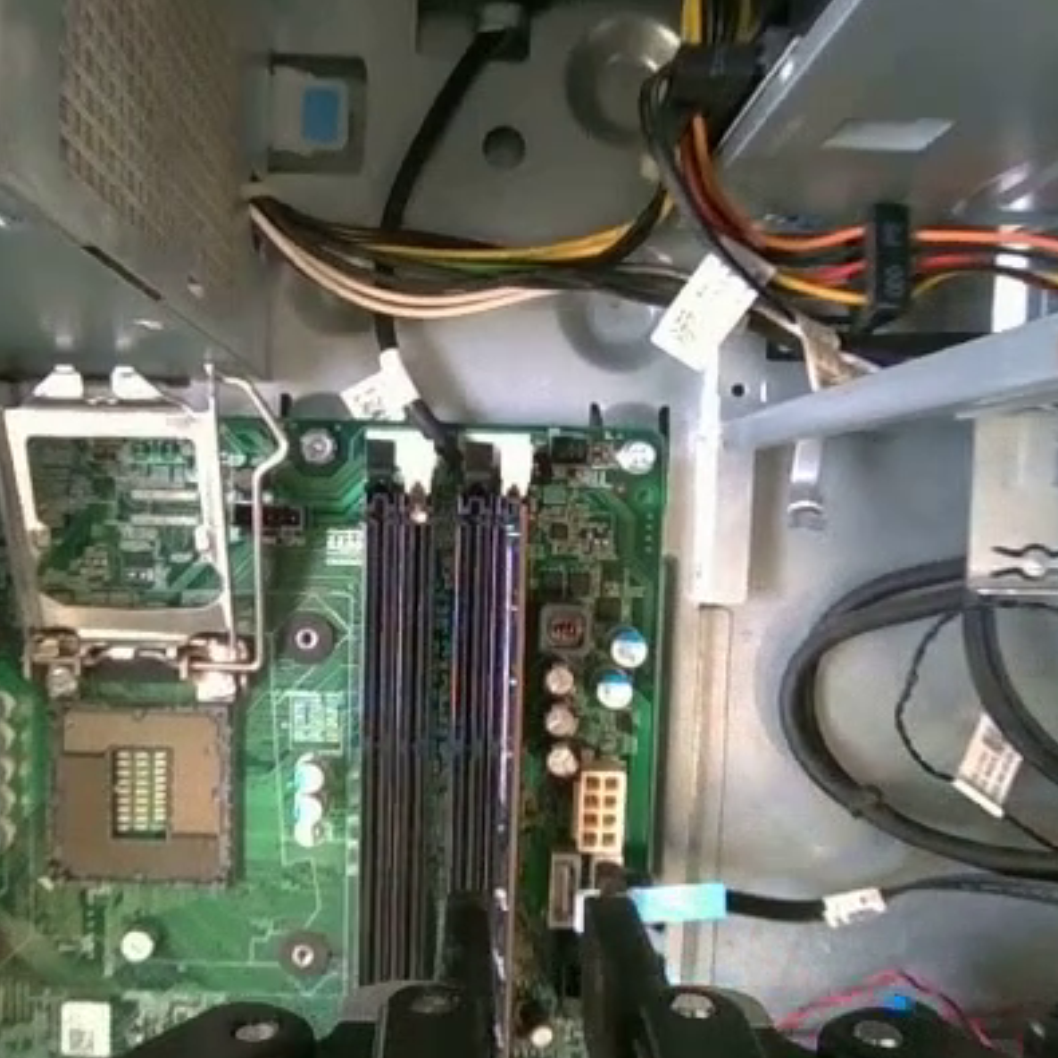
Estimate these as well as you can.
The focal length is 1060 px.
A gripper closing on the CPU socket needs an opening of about 4.0 cm.
